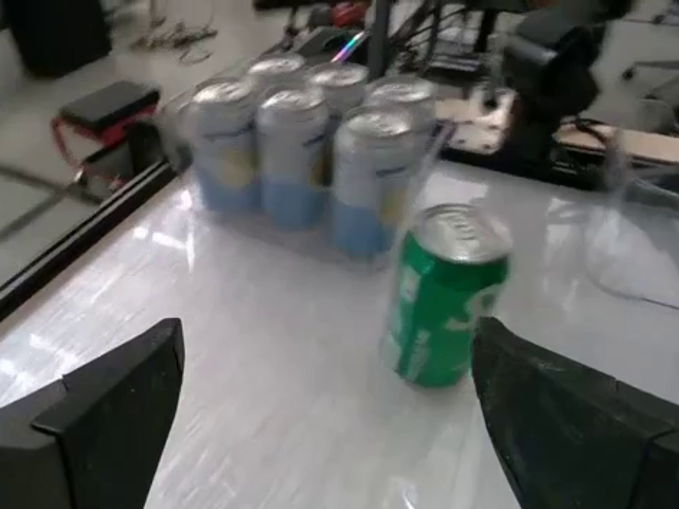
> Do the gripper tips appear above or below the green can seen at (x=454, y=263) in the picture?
In the picture, the gripper tips are below the green can seen at (x=454, y=263).
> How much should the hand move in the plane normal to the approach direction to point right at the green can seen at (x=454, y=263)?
To center the green can seen at (x=454, y=263) on the tool axis, the gripper moves 3.2 inches to the right and 1.3 inches down.
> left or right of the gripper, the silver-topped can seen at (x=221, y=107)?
I'm going with left.
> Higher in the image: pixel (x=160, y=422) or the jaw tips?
The jaw tips are higher in the image.
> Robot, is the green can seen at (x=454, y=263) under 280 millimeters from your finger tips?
Yep.
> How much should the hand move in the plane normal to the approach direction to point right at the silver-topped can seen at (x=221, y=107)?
Go 2.7 inches to the left and 1.8 inches up.
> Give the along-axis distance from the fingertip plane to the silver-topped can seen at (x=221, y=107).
Estimated 13.3 inches.
